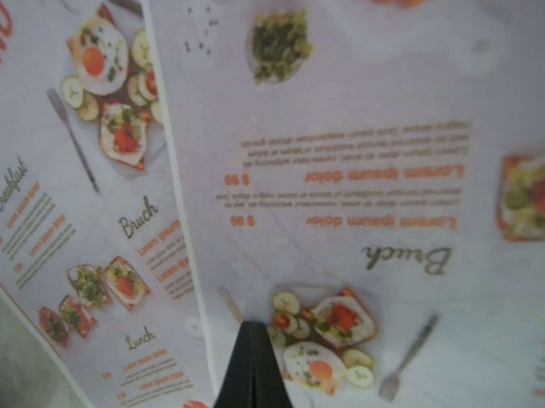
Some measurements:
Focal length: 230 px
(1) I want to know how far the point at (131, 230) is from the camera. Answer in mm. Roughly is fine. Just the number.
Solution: 97
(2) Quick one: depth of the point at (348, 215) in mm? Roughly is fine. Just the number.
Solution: 75
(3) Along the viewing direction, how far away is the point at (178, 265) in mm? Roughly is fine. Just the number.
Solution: 96
